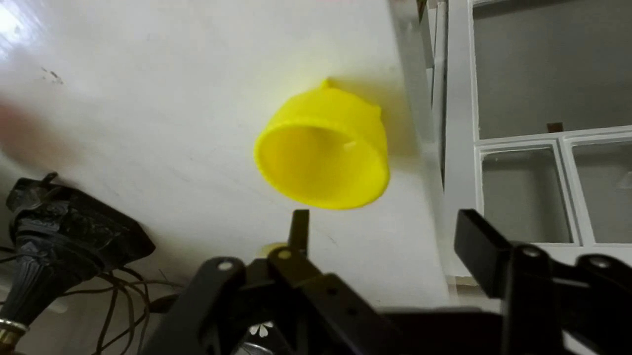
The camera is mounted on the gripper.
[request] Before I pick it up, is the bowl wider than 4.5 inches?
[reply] no
